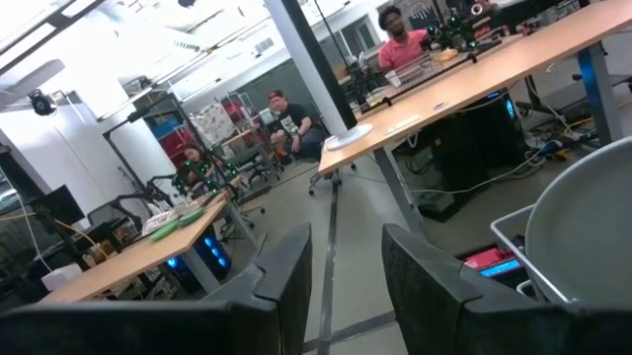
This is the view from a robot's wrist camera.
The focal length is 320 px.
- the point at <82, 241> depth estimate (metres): 2.91
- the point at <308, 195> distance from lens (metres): 3.84
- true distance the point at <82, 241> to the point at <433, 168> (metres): 3.09
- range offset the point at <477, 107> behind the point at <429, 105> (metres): 0.50
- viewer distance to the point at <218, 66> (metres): 4.87
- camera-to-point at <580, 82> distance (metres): 2.59
